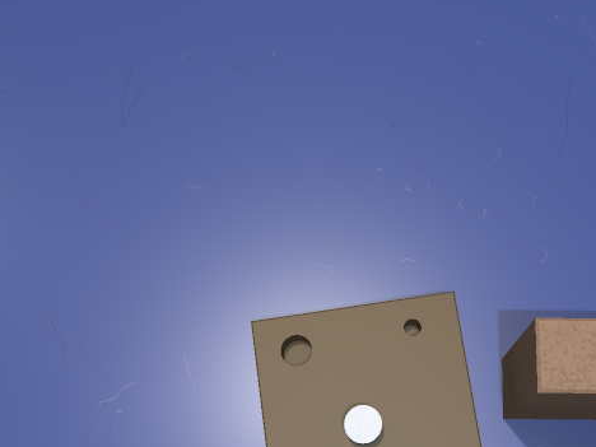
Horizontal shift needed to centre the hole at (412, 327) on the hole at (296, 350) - 4cm
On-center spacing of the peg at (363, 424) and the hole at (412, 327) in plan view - 3cm
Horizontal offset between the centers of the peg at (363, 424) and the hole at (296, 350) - 3cm
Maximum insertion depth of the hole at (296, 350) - 1cm
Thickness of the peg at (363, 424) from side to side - 1cm
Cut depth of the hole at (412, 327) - 1cm
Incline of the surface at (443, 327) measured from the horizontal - 0 degrees
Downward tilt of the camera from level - 73 degrees
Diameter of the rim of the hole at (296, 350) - 1cm
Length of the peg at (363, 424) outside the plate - 1cm
